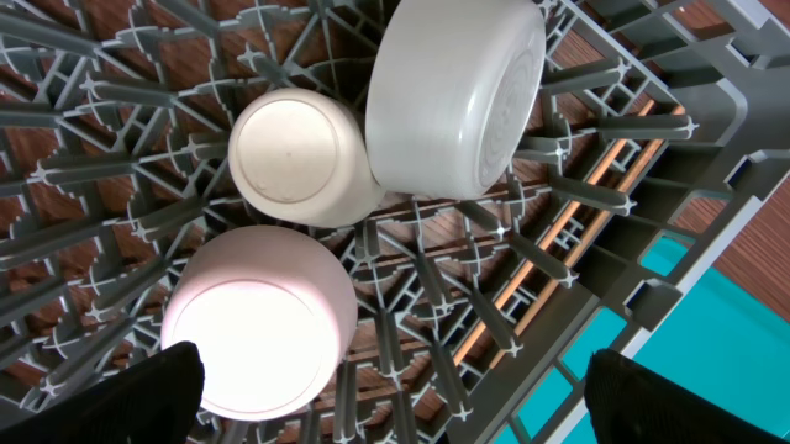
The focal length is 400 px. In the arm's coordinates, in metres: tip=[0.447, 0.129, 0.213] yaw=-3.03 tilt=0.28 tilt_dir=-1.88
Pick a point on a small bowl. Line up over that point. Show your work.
Small bowl: pixel (298, 154)
Spot straight below the gripper: (363, 215)
Gap right in the picture ≈ -0.032 m
Gap up in the picture ≈ 0.046 m
Picture right, in the arm's axes = (cos(yaw), sin(yaw)) = (cos(-3.03), sin(-3.03)) = (-0.994, -0.111)
Picture up, in the arm's axes = (-sin(yaw), cos(yaw)) = (0.111, -0.994)
Move = gap right · picture right + gap up · picture up = -0.032 · (-0.994, -0.111) + 0.046 · (0.111, -0.994) = (0.037, -0.042) m
New position = tip + move = (0.447, 0.129) + (0.037, -0.042) = (0.484, 0.087) m
Length of the move = √(0.037² + (-0.042)²) = 0.056 m
Lined up to begin with (within 0.02 m)? 0.056 ≥ 0.02, so no
